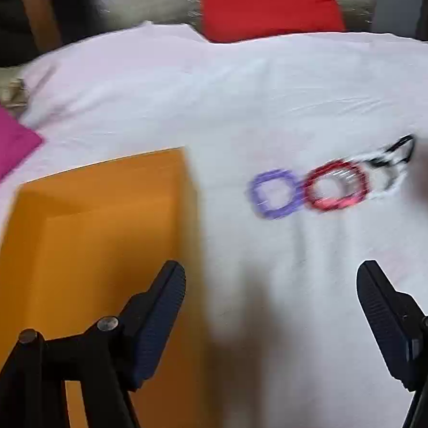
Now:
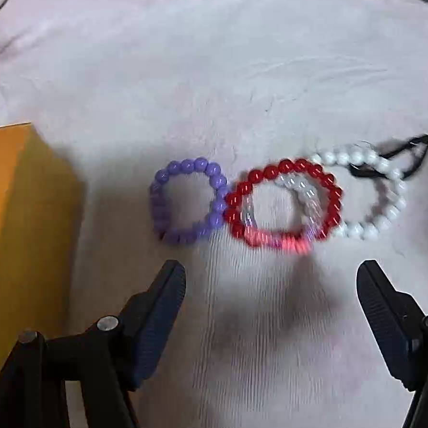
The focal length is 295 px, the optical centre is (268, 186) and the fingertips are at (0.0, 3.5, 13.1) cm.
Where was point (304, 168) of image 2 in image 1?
[341, 165]
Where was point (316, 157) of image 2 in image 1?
[346, 159]
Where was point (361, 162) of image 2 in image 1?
[374, 157]
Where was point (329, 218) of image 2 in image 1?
[363, 188]
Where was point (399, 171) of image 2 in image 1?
[397, 159]
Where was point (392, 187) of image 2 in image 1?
[396, 168]
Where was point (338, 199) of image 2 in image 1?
[365, 177]
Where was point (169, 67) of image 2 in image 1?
[232, 118]
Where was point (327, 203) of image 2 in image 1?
[360, 180]
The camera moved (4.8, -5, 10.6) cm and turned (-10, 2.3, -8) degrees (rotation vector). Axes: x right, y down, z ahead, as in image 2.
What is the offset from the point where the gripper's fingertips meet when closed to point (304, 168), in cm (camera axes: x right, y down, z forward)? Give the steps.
Same point in image 1: (341, 165)
Lens distortion: small
Corrected for the turn = (341, 165) rotated by (10, -2.3, 8) degrees = (336, 123)
Disparity in y = 123 - 168 = -45 px
Pixels from centre = 123 - 186 = -63 px
Depth = (focal length * move down - pixels from centre * move ahead) / disparity = (295 * (-5) - (-63) * 10.6) / (-45) = (-1475 - (-667.8)) / (-45) = -807.2 / (-45) = 17.9 cm
Right of the camera = (x - centre x) * depth / focal length = (304 - 268) * 17.9 / 295 = 2.2 cm
Down from the camera = (y - centre y) * depth / focal length = (168 - 186) * 17.9 / 295 = -1.1 cm
From the fingertips = (right, down, depth) - fingertips = (2.2, -1.1, 17.9) - (0.0, 3.5, 13.1) = (2.2, -4.6, 4.8) cm
Would closing now pinch that exact spot? no
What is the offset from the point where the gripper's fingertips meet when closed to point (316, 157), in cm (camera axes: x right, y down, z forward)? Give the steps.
Same point in image 1: (346, 159)
Lens distortion: small
Corrected for the turn = (346, 159) rotated by (10, -2.3, 8) degrees = (342, 117)
Disparity in y = 117 - 157 = -40 px
Pixels from centre = 117 - 186 = -69 px
Depth = (focal length * move down - pixels from centre * move ahead) / disparity = (295 * (-5) - (-69) * 10.6) / (-40) = (-1475 - (-731.4)) / (-40) = -743.6 / (-40) = 18.6 cm
Right of the camera = (x - centre x) * depth / focal length = (316 - 268) * 18.6 / 295 = 3.0 cm
Down from the camera = (y - centre y) * depth / focal length = (157 - 186) * 18.6 / 295 = -1.8 cm
From the fingertips = (right, down, depth) - fingertips = (3.0, -1.8, 18.6) - (0.0, 3.5, 13.1) = (3.0, -5.3, 5.5) cm
Would closing now pinch that exact spot? no
